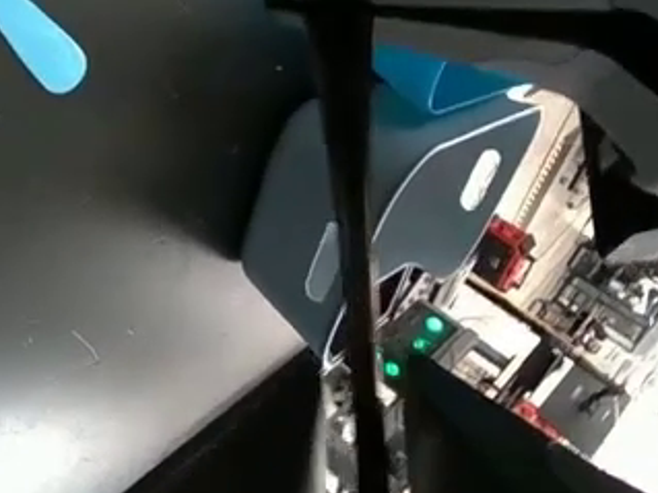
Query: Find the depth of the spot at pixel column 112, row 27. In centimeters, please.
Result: 22.9 centimetres
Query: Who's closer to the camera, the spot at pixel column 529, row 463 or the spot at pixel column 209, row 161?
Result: the spot at pixel column 529, row 463
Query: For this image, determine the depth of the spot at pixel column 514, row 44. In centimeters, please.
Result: 11.3 centimetres
